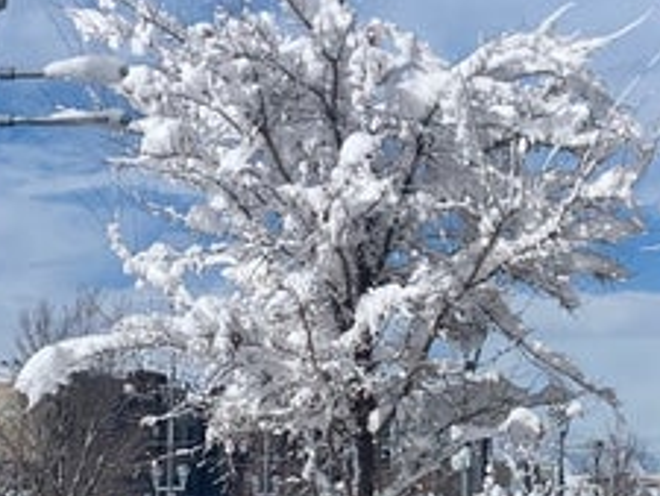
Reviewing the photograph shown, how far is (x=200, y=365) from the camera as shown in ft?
41.4

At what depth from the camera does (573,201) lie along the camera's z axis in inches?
463

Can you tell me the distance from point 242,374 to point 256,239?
2.79 feet

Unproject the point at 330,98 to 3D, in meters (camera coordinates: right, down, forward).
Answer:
(0.00, -0.90, 11.88)

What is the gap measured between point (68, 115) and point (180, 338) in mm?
4221

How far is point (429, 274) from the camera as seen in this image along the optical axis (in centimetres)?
1155

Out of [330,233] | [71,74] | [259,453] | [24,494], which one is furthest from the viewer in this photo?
[24,494]

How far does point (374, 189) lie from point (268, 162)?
1275 millimetres

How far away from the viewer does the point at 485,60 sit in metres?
11.9

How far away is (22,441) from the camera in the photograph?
5572 centimetres

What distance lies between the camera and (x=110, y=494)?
62.8m

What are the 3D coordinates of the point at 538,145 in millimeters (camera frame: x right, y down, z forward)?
(1294, -639, 12192)

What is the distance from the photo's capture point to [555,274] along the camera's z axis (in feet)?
40.3

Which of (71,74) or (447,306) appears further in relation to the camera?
(447,306)

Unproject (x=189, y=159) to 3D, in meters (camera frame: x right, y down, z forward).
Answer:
(-0.84, -0.53, 11.99)

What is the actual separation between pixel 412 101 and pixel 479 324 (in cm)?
164

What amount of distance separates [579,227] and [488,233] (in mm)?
636

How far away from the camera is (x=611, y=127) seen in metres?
12.0

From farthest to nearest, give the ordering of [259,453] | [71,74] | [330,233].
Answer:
[259,453] → [330,233] → [71,74]

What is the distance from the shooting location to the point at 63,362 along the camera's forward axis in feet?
38.5

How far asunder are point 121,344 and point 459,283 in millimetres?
2084

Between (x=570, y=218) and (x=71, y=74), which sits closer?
(x=71, y=74)

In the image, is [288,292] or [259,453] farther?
[259,453]
